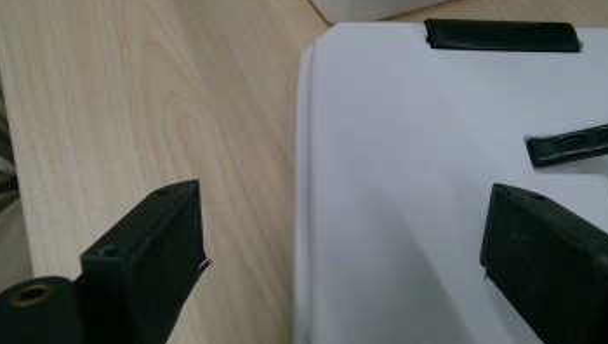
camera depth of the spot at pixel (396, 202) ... 13.1 cm.
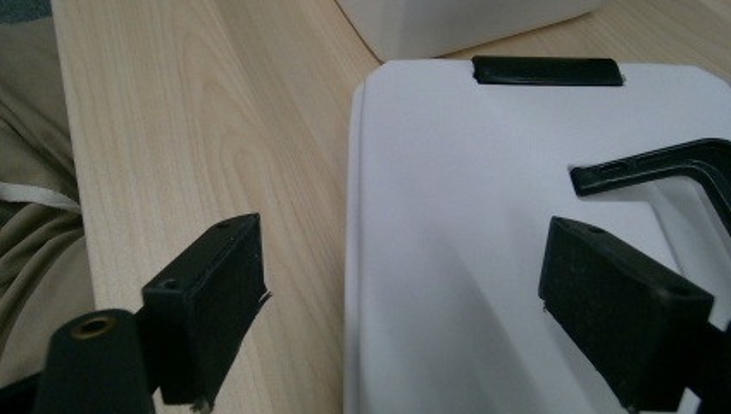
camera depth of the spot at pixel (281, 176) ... 17.5 cm.
